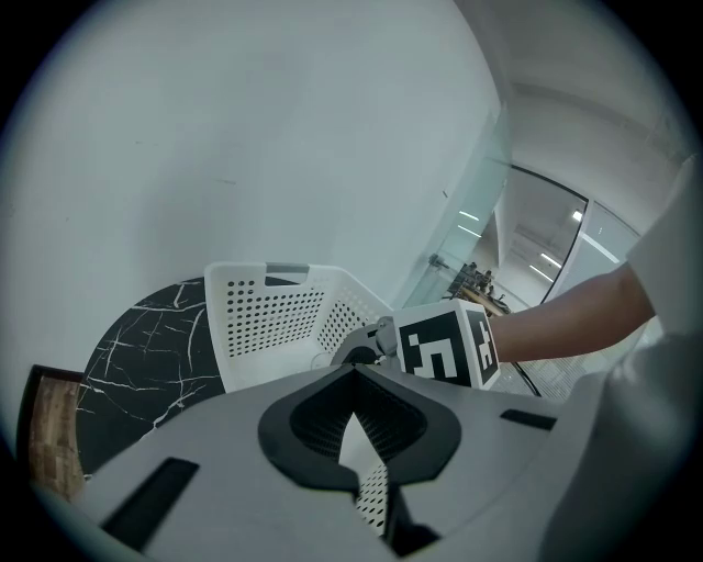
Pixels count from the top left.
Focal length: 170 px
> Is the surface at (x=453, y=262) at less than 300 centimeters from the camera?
yes
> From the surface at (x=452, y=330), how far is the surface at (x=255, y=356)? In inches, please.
14.2 inches
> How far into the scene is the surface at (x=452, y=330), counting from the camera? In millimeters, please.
98 millimeters
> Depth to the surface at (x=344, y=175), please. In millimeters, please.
528 millimeters
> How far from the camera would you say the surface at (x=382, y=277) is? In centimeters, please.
100.2 centimeters
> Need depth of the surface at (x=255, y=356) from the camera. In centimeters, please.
30.2 centimeters
